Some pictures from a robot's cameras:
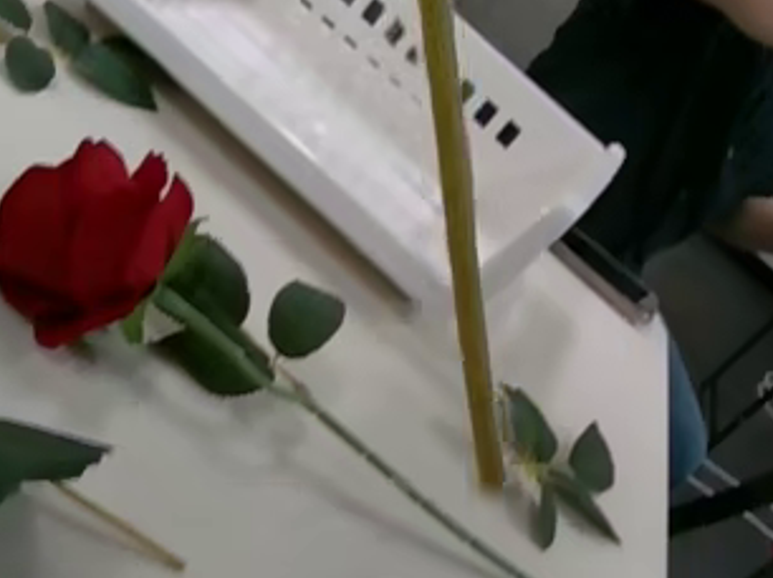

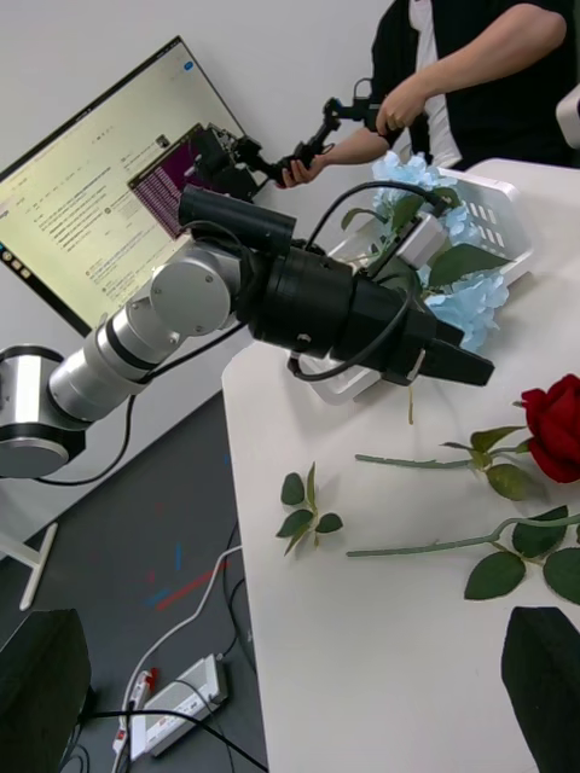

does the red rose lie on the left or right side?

right

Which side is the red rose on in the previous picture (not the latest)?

left

